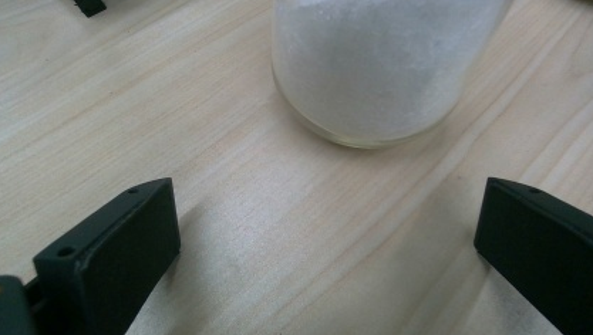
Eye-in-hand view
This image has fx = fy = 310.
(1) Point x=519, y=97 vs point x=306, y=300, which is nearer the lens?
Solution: point x=306, y=300
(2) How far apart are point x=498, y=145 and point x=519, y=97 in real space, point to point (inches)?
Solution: 0.9 in
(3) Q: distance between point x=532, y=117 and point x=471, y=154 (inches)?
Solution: 1.1 in
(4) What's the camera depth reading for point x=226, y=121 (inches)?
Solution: 4.1 in
